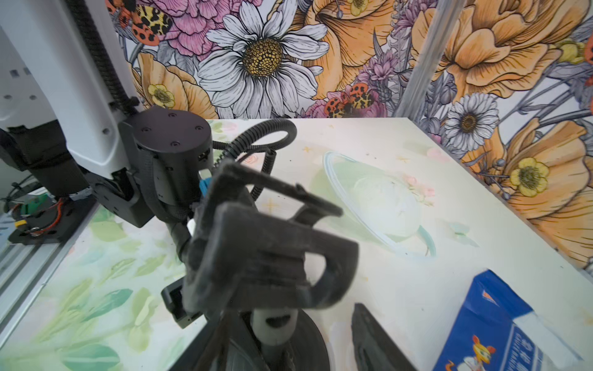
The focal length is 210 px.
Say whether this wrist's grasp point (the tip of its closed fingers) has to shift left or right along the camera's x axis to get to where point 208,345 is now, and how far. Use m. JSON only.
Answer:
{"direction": "left", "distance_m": 0.029}

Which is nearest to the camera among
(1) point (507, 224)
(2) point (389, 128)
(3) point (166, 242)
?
(3) point (166, 242)

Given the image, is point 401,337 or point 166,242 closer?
point 401,337

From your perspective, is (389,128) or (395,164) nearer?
(395,164)

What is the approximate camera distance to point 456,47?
0.495m

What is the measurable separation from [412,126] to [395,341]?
0.532 meters

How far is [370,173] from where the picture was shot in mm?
437

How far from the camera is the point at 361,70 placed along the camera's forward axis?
1.891 ft

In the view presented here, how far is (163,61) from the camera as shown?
0.498 meters

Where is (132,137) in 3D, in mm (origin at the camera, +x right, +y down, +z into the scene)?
(-128, -42, 167)

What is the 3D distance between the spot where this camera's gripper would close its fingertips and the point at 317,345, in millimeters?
149

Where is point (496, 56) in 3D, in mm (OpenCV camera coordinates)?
(414, -258, 418)

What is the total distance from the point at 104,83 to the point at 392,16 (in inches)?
24.28

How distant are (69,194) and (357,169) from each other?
1.654 ft

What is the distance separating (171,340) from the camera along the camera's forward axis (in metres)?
0.216

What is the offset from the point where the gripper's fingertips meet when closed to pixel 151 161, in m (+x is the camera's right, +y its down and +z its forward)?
(-0.107, -0.074, 0.063)

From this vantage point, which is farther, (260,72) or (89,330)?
(260,72)

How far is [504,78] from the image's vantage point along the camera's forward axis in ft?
1.334

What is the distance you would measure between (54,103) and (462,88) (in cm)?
69.2

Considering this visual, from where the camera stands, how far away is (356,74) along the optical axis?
1.901 ft

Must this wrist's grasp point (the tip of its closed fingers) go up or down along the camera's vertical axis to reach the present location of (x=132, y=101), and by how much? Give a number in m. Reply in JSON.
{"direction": "up", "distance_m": 0.125}

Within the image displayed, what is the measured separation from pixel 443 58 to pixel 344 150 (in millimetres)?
347

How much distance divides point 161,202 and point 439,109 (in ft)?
2.181

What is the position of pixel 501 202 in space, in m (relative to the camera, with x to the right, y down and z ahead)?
(0.403, 0.015, 0.397)

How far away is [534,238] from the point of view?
340mm

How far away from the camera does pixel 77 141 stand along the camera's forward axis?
0.174 metres

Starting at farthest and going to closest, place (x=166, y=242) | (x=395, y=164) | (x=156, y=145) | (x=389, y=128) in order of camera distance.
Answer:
(x=389, y=128) → (x=395, y=164) → (x=166, y=242) → (x=156, y=145)
